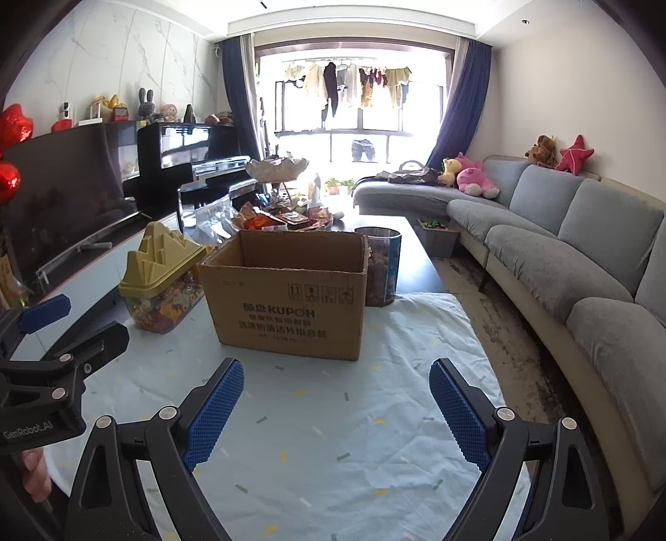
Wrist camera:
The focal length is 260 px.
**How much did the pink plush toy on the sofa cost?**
Can't tell, the photo doesn't show what it cost.

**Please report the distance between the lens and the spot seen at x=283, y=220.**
67.1 cm

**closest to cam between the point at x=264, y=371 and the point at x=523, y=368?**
The point at x=264, y=371

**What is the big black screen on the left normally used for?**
It's a TV, normally used for watching shows and videos.

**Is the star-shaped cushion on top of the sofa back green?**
No, the star-shaped cushion is red.

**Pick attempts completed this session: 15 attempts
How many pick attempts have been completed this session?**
15 attempts

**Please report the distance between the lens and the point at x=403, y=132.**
338.7 cm

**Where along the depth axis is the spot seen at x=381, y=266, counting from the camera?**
46.7 cm

